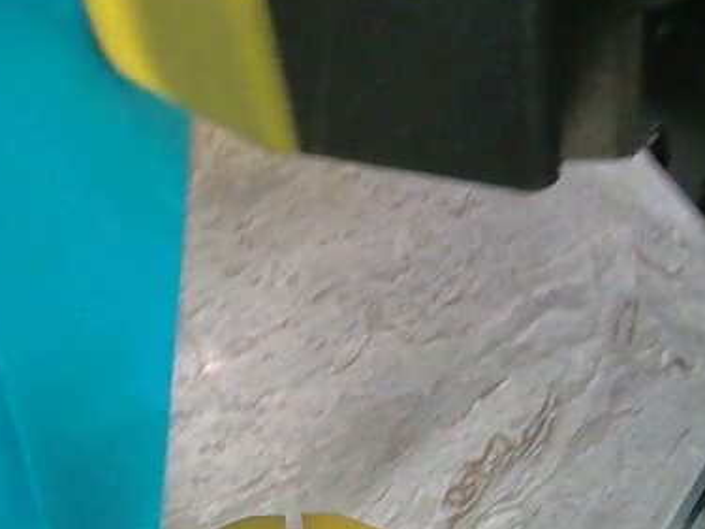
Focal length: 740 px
The point at (318, 388) is how far from the camera?
1) 28.2 cm 2) 53.4 cm 3) 15.0 cm 4) 100.8 cm
Answer: 3
Determine whether the paper at pixel (27, 294) is positioned at a distance of less than 4 cm from the camera.
1) No 2) Yes
Answer: 1
what depth is the point at (668, 155) at
1) 17.5 cm 2) 10.2 cm 3) 30.0 cm
Answer: 2
